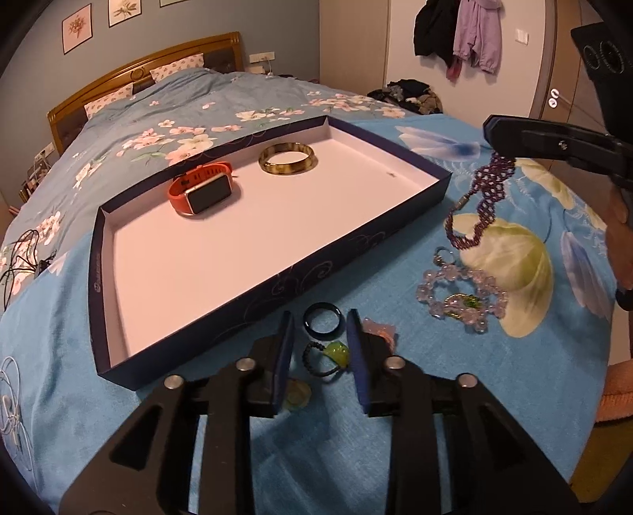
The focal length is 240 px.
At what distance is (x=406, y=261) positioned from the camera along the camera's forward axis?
0.164 m

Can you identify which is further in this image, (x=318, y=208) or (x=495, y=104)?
(x=495, y=104)

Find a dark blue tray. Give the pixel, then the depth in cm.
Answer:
(332, 257), 14.1 cm

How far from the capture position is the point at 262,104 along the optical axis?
0.771m

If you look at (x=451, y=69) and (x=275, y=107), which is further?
(x=451, y=69)

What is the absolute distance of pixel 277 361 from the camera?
82 mm

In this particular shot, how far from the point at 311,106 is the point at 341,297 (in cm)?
76.4

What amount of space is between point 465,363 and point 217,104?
1.123m

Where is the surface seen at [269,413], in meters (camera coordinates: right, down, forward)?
(-0.016, 0.051, 0.065)

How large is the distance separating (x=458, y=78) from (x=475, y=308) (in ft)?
5.623

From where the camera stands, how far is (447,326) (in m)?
0.130

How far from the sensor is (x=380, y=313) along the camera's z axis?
5.44 inches

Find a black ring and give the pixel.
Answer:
(321, 315)

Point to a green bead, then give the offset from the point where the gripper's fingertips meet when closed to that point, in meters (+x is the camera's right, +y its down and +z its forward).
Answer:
(332, 353), offset (0.007, 0.015, -0.015)

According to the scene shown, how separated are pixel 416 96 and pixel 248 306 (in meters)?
1.738

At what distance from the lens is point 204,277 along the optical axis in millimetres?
153

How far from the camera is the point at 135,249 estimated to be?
0.168m

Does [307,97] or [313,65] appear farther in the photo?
[313,65]

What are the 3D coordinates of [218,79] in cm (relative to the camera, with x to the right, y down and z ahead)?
(-69.8, -121.4, 124.6)

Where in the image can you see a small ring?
[441, 255]

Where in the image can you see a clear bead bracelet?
(461,293)

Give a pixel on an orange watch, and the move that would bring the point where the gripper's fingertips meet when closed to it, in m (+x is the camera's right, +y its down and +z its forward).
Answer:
(200,190), offset (-0.100, -0.090, 0.053)

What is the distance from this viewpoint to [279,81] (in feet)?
3.348
